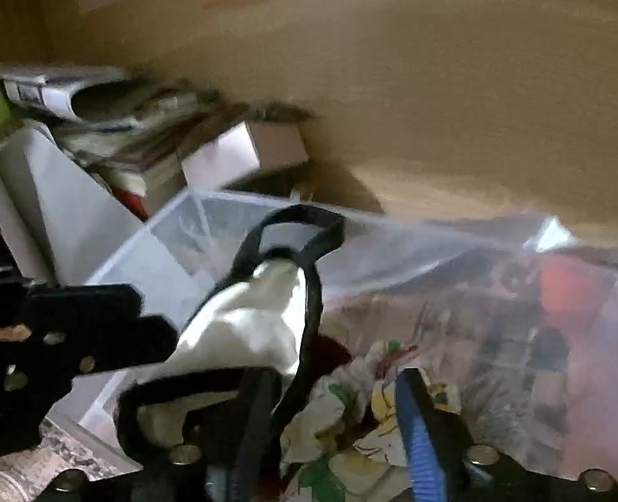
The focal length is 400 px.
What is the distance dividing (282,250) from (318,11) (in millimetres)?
185

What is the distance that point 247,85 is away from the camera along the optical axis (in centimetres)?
31.3

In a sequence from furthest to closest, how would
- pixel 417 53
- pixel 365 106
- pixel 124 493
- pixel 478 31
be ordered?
pixel 365 106
pixel 417 53
pixel 478 31
pixel 124 493

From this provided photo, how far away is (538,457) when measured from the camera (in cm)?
15.3

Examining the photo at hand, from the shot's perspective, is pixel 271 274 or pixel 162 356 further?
pixel 271 274

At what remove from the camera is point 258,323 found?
0.18 meters

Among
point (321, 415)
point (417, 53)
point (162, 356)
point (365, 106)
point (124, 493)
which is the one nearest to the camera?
point (124, 493)

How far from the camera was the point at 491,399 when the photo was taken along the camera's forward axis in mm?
185

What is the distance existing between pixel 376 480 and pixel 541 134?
231 mm

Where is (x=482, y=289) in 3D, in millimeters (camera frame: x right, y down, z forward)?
(106, 22, 225)

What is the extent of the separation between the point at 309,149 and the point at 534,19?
20.3 cm

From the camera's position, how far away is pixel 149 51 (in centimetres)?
33.4

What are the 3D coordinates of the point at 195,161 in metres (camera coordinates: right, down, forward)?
(-0.086, -0.068, 0.286)

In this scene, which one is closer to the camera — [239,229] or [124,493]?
[124,493]

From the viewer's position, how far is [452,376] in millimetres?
202

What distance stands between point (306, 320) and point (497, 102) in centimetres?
18.8

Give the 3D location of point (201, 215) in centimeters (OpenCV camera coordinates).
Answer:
(-6.9, -2.4, 24.8)

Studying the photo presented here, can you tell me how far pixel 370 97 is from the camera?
0.894 feet

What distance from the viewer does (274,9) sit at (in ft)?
0.86

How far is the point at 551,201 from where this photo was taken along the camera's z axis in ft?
0.81

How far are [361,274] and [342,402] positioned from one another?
0.12 metres

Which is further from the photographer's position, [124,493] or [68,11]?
[68,11]

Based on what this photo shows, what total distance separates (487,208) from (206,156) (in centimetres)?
21.2
